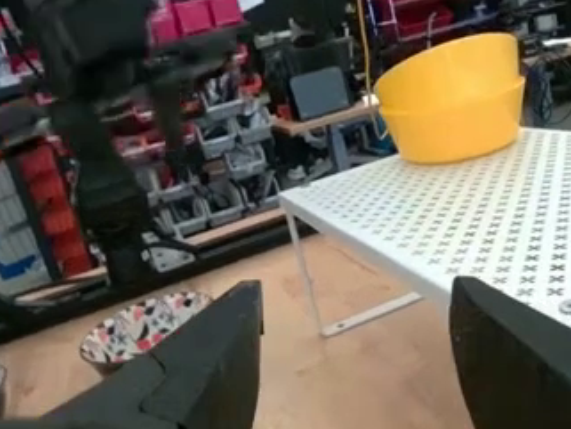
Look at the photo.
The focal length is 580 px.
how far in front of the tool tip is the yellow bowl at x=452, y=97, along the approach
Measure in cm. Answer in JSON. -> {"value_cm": 33.4}
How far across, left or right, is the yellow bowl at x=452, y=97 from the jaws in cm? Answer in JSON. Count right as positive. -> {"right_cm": 10.5}
